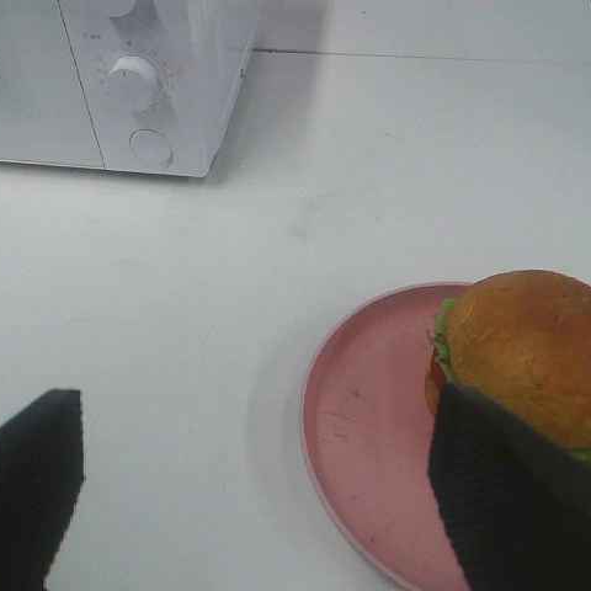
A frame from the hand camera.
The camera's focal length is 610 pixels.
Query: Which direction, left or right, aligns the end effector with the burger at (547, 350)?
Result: Right
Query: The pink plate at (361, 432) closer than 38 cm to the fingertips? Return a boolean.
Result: True
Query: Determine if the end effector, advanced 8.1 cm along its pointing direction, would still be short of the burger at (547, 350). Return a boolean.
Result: True
